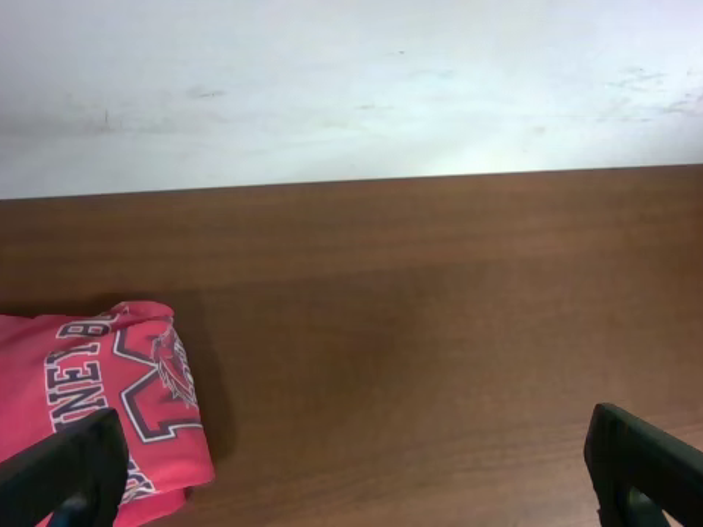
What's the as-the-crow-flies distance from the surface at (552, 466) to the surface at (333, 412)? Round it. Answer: About 11 inches
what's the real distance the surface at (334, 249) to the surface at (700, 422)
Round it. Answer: About 21 inches
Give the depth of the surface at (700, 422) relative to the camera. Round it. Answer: About 24 inches
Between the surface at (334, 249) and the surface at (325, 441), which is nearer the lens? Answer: The surface at (325, 441)
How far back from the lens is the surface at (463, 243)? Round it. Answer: About 27 inches
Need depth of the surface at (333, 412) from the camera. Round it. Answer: About 22 inches
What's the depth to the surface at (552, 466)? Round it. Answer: About 22 inches
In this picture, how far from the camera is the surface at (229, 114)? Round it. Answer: About 22 inches
